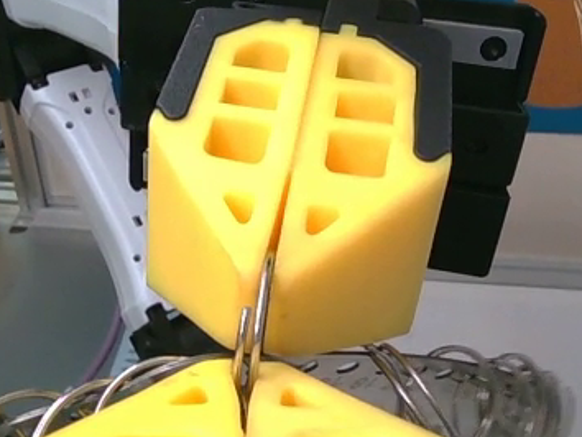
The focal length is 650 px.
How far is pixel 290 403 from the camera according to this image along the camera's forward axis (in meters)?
0.083

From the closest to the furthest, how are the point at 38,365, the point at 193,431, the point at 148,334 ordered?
the point at 193,431, the point at 148,334, the point at 38,365

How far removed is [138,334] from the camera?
17.37 inches

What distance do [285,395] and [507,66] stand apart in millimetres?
104

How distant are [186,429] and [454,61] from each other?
112mm

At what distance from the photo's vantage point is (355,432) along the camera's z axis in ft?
0.244

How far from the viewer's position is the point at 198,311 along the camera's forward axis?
0.097m

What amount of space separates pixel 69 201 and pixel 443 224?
2.292 ft

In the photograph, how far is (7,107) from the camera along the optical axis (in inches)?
27.41

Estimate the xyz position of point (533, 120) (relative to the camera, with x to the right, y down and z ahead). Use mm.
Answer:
(258, -105, 705)

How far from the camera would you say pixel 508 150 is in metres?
0.155

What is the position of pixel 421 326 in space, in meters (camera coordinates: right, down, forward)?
(0.126, 0.104, 0.654)

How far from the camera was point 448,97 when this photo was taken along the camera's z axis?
0.381ft

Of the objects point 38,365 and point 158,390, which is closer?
point 158,390

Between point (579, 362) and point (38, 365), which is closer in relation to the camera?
point (38, 365)

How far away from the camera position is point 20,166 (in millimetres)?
743

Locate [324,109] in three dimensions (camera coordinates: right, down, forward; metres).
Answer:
(0.006, -0.019, 0.110)

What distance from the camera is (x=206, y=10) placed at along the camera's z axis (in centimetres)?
12.8

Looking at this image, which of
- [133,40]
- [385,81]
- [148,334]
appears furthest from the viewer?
[148,334]

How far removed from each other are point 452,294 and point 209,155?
2.049ft

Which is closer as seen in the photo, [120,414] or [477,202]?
[120,414]

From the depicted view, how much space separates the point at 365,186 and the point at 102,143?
0.382m

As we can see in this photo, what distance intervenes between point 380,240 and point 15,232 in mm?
732
